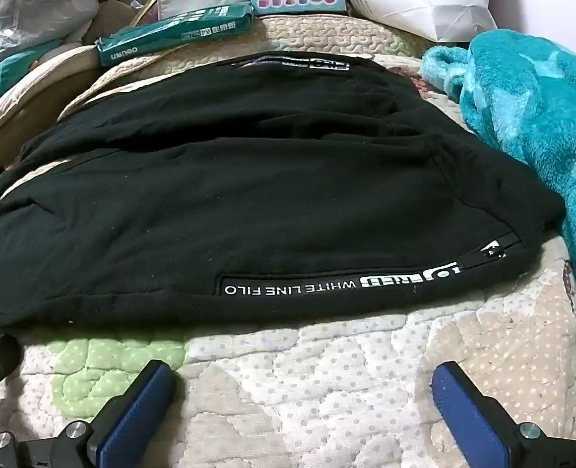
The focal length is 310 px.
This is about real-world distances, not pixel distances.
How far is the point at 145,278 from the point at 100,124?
0.837 feet

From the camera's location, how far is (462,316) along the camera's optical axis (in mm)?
141

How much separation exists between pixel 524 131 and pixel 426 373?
7.63 inches

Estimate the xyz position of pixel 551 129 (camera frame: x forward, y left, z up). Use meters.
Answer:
(0.145, -0.176, 0.079)

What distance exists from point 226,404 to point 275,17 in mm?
665

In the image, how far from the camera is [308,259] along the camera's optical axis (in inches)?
6.36

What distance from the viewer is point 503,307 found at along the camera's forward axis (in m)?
0.141

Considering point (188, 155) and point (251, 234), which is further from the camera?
point (188, 155)

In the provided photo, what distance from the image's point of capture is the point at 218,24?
47.6 centimetres

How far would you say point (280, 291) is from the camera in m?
0.150

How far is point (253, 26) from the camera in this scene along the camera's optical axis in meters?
0.509

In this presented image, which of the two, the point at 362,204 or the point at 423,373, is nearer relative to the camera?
the point at 423,373

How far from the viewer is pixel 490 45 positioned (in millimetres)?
229

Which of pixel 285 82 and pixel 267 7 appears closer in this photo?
pixel 285 82

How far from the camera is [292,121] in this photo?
0.240 m

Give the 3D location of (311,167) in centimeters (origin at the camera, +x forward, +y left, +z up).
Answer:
(21.2, -1.6, 4.6)

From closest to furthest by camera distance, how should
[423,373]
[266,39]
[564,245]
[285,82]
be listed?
[423,373] → [564,245] → [285,82] → [266,39]

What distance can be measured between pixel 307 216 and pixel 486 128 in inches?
7.90

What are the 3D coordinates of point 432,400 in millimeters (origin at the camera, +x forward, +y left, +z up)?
(109, -63, -71)

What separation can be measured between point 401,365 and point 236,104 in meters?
0.257

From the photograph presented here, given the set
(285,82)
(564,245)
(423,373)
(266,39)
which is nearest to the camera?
(423,373)

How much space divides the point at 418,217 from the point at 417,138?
0.272ft

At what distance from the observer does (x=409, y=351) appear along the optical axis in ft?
0.426
